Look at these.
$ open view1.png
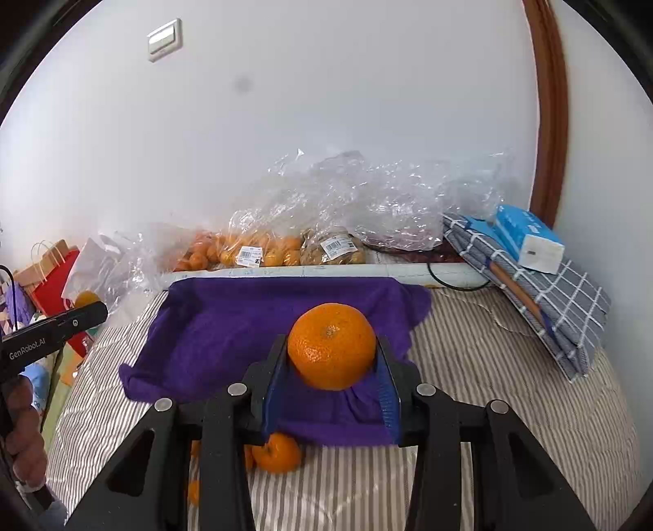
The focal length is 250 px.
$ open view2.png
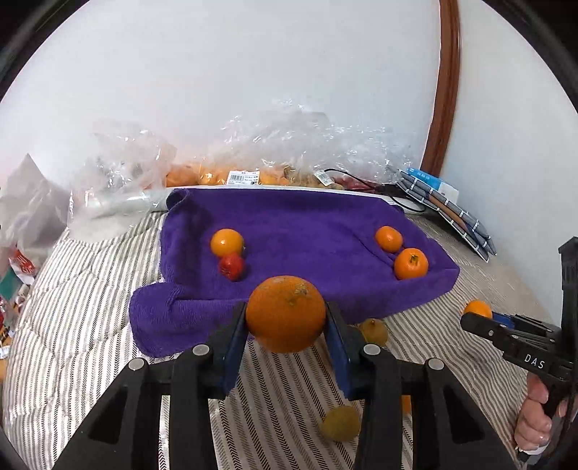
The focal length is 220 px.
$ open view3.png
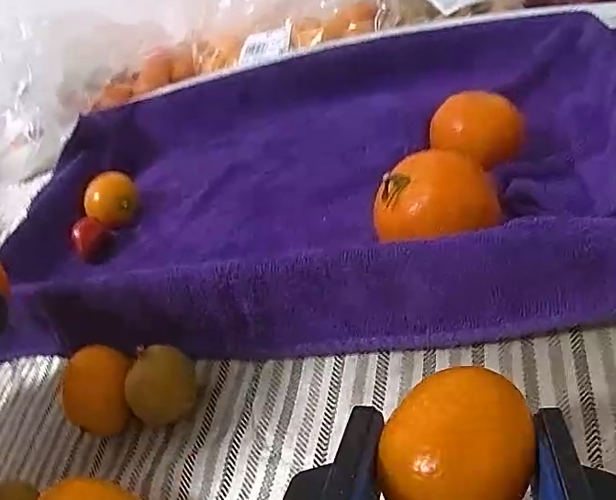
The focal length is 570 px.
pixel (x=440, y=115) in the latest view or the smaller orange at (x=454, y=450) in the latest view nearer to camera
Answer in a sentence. Weighing pixel (x=440, y=115) in the latest view against the smaller orange at (x=454, y=450) in the latest view for camera distance, the nearer is the smaller orange at (x=454, y=450) in the latest view.
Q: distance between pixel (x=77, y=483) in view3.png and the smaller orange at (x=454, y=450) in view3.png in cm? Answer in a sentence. Measured in 3D, the distance from pixel (x=77, y=483) in view3.png to the smaller orange at (x=454, y=450) in view3.png is 12.2 centimeters.
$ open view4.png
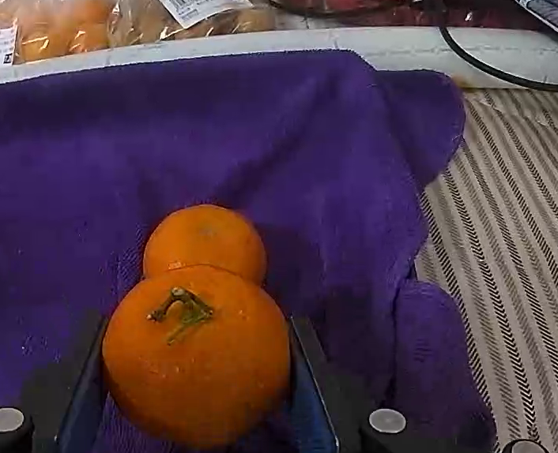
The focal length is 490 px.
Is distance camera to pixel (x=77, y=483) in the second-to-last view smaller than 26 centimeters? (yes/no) Yes
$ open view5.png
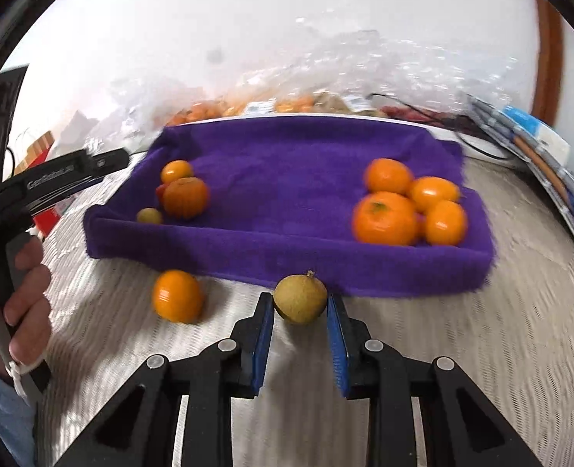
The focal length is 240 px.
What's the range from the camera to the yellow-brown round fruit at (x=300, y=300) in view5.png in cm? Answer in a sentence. In camera coordinates, the yellow-brown round fruit at (x=300, y=300) in view5.png has a depth of 10.9 centimeters.
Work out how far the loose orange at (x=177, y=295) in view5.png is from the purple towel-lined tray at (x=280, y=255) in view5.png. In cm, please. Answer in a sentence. Taking depth into account, the loose orange at (x=177, y=295) in view5.png and the purple towel-lined tray at (x=280, y=255) in view5.png are 6.5 centimeters apart.
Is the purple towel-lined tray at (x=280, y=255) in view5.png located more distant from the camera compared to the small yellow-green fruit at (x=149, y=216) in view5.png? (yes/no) No
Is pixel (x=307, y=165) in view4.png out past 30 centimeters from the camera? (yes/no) No
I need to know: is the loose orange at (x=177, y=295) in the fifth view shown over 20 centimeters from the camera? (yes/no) No
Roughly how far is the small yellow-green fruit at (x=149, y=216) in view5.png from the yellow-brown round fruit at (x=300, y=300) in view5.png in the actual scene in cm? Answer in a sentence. A straight line from the small yellow-green fruit at (x=149, y=216) in view5.png to the yellow-brown round fruit at (x=300, y=300) in view5.png would be 15.5 centimeters long.
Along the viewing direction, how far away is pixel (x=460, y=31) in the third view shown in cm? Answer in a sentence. The camera sees pixel (x=460, y=31) in the third view shown at a depth of 30.6 centimeters.
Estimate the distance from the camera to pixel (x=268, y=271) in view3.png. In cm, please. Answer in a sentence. The distance between the lens and pixel (x=268, y=271) in view3.png is 18.0 centimeters.
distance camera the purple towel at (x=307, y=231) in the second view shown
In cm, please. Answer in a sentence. The picture puts the purple towel at (x=307, y=231) in the second view shown at a depth of 29.7 centimeters.
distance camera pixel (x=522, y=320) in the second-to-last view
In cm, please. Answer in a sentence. From the lens, pixel (x=522, y=320) in the second-to-last view is about 16.2 centimeters away.
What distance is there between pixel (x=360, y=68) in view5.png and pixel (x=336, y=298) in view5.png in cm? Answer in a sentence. Measured point to point, pixel (x=360, y=68) in view5.png and pixel (x=336, y=298) in view5.png are 38.2 centimeters apart.
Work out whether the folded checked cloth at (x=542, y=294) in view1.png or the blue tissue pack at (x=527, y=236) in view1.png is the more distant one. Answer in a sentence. Between the folded checked cloth at (x=542, y=294) in view1.png and the blue tissue pack at (x=527, y=236) in view1.png, the one lying at greater depth is the blue tissue pack.
